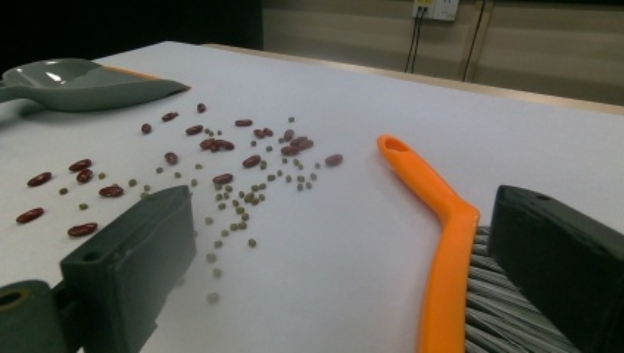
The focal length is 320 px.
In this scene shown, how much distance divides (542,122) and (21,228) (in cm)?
43.6

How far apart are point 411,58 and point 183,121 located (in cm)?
129.3

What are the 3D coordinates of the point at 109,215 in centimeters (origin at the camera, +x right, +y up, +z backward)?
(-13.2, -2.6, -20.8)

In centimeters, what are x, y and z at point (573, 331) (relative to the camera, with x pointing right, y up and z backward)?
(4.9, -2.9, -6.0)

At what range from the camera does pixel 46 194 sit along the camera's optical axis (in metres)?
0.23

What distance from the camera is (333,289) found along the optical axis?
0.16 m

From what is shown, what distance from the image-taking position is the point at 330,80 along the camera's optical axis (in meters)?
0.43

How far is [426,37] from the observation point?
133.1 centimetres

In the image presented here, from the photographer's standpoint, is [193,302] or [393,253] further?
[393,253]

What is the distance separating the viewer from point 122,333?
6.1 cm

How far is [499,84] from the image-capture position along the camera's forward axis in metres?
1.32

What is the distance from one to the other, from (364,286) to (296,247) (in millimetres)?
44

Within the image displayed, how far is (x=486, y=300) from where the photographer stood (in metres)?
0.15

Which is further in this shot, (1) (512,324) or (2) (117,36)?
(2) (117,36)

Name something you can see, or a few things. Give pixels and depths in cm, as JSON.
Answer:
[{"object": "brush", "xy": [452, 246], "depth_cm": 16.5}]

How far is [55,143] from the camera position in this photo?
0.957 ft

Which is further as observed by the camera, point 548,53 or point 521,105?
point 548,53

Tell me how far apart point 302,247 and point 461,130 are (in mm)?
209
